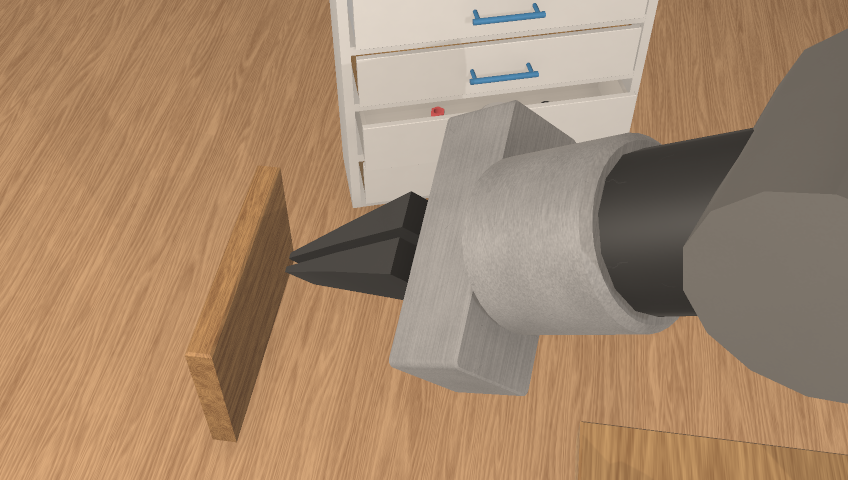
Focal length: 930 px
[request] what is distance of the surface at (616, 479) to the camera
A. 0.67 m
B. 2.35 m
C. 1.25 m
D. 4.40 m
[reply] A. 0.67 m
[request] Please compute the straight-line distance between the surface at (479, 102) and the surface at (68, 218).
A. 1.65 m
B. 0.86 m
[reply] B. 0.86 m
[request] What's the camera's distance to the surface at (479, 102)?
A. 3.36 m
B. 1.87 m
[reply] B. 1.87 m
